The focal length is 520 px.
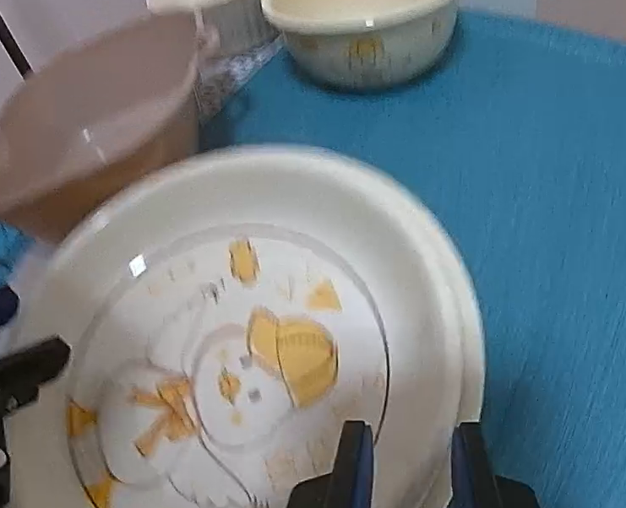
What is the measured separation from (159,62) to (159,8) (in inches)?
3.03

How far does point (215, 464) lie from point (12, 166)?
226 mm

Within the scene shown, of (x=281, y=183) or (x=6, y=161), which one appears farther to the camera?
(x=6, y=161)

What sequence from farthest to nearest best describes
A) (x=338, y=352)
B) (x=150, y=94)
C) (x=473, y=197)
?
1. (x=150, y=94)
2. (x=473, y=197)
3. (x=338, y=352)

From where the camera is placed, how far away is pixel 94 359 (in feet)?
0.618

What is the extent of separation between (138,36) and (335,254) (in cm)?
21.6

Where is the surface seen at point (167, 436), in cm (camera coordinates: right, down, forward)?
(-5.2, 6.1, 16.8)

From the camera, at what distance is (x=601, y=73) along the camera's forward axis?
26.6cm

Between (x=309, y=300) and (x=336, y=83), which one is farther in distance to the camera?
(x=336, y=83)

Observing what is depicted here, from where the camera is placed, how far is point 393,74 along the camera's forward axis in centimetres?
28.0

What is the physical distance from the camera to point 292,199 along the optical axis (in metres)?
0.182

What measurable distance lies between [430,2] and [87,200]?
0.199 meters

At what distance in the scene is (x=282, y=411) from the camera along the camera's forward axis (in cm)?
16.0

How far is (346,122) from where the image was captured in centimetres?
27.8

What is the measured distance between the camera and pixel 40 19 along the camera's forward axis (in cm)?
68.4

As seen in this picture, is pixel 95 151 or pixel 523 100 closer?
pixel 523 100

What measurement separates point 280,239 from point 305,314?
30mm

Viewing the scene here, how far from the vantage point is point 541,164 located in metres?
0.232

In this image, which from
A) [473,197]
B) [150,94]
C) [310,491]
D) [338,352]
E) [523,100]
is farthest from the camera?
[150,94]

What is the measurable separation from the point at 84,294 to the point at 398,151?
0.162m

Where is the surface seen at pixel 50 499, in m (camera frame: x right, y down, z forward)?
(-0.095, 0.080, 0.149)

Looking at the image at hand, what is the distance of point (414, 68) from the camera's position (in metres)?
0.281

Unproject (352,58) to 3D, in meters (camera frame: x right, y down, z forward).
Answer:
(0.019, -0.108, 0.272)
